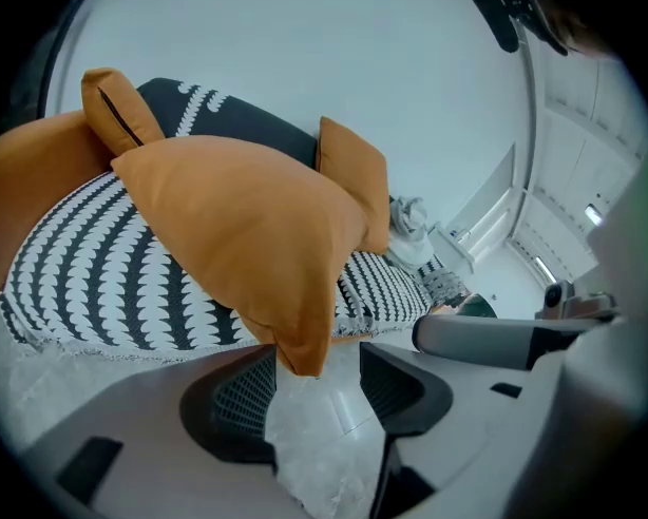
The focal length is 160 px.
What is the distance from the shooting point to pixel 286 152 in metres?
0.55

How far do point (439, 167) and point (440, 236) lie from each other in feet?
2.33

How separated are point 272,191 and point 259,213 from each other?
33 millimetres

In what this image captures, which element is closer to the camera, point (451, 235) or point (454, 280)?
point (454, 280)

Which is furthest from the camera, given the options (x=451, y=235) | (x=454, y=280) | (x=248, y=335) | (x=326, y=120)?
(x=451, y=235)

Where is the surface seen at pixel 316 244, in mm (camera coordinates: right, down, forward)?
(-8, -15, 151)

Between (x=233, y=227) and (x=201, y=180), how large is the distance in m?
0.09

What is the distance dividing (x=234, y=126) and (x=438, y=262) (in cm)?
123.2

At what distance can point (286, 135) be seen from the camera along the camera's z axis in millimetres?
529

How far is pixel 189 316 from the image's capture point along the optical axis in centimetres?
18.4

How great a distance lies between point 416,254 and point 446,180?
78.2cm

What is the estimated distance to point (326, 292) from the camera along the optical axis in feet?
0.47

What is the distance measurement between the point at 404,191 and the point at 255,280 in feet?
3.85

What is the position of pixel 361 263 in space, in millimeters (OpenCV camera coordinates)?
(142, 14, 600)

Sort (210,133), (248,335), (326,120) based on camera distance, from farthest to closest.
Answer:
(326,120) → (210,133) → (248,335)

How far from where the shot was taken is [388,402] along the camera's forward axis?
6.0 centimetres

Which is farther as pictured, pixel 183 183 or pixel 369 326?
pixel 369 326

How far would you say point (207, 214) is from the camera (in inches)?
5.69

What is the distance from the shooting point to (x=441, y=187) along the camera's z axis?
1069 mm

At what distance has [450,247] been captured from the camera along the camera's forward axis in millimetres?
1296

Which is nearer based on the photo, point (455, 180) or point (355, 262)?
point (355, 262)

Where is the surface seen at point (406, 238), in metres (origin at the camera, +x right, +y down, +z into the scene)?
(0.454, -0.115, 0.822)

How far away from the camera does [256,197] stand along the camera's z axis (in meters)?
0.15
